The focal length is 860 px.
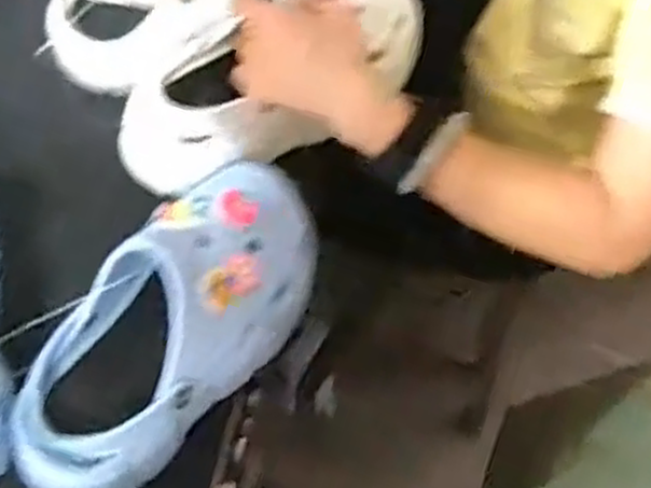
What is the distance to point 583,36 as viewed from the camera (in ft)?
2.295

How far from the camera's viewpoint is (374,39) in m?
0.694

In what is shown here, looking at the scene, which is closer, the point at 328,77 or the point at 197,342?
the point at 197,342

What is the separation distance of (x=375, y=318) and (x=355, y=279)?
0.245 ft

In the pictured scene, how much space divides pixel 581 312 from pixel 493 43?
0.907 m

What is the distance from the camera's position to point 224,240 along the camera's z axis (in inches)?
21.90

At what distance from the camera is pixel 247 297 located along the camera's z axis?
0.565 meters

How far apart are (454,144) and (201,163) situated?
179mm

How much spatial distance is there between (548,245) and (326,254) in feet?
2.828

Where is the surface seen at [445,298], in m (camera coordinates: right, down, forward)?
(0.196, 0.092, 1.480)

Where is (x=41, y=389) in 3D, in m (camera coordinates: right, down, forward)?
(-0.177, 0.091, 0.517)

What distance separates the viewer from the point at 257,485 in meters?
1.471

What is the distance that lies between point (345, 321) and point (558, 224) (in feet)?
2.939

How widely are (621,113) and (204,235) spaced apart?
28.5cm

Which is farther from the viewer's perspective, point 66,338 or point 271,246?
point 271,246

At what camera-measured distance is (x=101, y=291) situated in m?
0.529

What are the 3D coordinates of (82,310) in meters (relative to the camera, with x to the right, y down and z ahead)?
(-0.155, 0.042, 0.530)

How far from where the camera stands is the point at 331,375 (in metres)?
1.488

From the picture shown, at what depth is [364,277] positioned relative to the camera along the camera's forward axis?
148.1cm

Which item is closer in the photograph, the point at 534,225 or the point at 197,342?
the point at 197,342

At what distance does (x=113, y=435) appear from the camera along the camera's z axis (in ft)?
1.648
